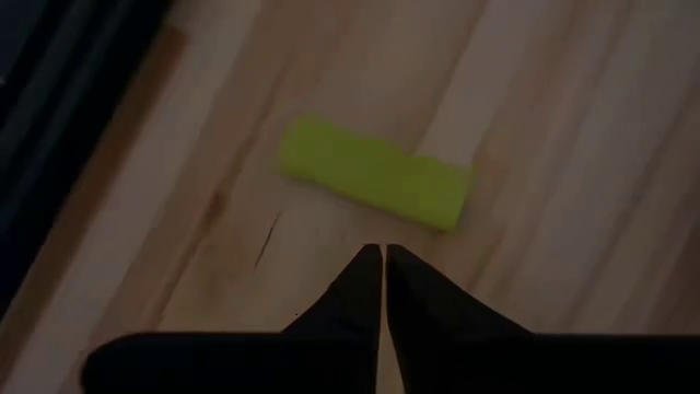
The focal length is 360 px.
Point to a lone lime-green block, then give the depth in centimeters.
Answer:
(374, 176), 14.3 centimeters

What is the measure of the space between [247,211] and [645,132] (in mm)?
173

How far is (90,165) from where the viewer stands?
0.17 meters

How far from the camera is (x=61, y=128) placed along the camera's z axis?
154mm

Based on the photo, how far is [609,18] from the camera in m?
0.15

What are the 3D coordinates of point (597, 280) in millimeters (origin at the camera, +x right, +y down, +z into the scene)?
(101, 33, 145)

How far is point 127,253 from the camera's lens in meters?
0.16

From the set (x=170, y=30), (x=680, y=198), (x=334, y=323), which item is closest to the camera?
(x=334, y=323)

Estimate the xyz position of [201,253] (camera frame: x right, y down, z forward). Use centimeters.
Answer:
(-6.8, 2.4, 15.9)

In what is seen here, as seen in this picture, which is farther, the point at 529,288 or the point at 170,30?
the point at 170,30

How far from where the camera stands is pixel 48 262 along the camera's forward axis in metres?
0.17

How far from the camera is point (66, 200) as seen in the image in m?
0.17

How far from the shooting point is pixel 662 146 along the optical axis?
0.479 feet

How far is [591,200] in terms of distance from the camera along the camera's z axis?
147 millimetres

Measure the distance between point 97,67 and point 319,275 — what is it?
0.442 ft

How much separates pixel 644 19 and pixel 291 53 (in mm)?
153

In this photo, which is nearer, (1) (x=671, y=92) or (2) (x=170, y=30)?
(1) (x=671, y=92)

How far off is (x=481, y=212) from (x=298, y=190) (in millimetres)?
80
